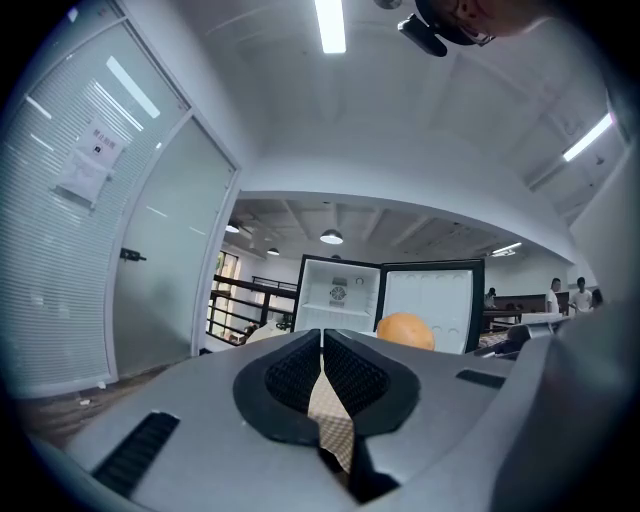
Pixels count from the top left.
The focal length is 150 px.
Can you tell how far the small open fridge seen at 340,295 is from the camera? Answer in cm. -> 90.7 cm
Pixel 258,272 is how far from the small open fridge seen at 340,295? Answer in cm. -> 424.8 cm
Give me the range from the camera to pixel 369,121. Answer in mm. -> 1911 mm
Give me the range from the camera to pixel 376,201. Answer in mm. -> 1657 mm
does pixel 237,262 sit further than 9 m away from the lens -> No
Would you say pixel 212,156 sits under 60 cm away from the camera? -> No
